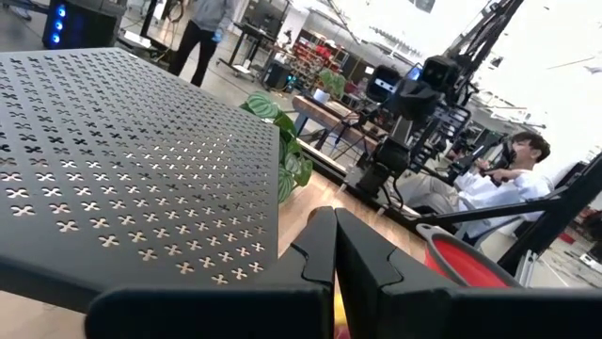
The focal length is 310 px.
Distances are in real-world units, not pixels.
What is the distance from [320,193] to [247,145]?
36.1cm

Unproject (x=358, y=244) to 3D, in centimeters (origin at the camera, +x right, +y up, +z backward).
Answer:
(1.4, -1.8, -7.5)

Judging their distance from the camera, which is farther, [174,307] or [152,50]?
[152,50]

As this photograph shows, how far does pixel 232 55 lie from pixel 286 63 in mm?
806

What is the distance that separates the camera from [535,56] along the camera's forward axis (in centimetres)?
346.5

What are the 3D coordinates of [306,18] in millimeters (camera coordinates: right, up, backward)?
(46, 2158, -4263)

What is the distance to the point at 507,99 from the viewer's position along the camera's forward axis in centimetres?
366.3

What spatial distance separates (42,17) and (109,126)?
3.92 meters

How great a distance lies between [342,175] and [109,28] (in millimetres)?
3151

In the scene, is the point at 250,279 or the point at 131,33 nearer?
the point at 250,279

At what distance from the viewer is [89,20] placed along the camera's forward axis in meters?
2.71

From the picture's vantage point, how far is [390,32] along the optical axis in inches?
160.48

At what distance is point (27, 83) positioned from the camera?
18.3cm

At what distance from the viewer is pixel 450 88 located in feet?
1.69

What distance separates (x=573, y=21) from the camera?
3.24 m

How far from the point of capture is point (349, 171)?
2.504 ft

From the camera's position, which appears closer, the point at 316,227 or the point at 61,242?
the point at 316,227

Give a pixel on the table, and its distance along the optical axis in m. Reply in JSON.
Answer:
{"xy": [141, 179], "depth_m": 0.156}
